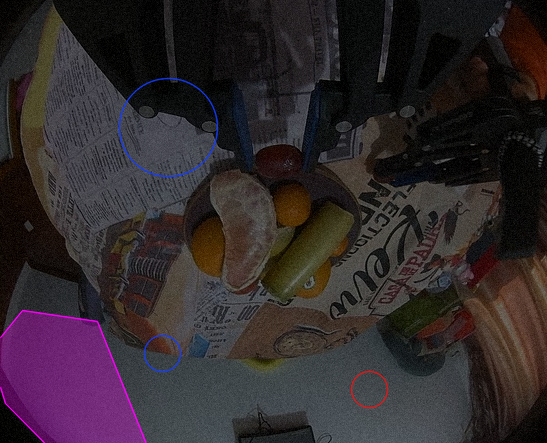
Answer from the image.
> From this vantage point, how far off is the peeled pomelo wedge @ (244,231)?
16.3cm
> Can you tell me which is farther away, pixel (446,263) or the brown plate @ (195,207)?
Pixel (446,263)
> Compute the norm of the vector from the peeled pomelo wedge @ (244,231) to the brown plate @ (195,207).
6.0cm
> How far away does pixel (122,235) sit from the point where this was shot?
19.6cm
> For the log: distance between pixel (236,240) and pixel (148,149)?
11.2cm
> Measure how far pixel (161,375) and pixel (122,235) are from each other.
113.1cm
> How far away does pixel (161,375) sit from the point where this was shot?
77.7cm
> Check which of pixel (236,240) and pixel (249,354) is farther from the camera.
Pixel (249,354)
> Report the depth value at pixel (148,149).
15.0cm
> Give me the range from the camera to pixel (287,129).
16.3cm
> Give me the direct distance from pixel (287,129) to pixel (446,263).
39.9cm
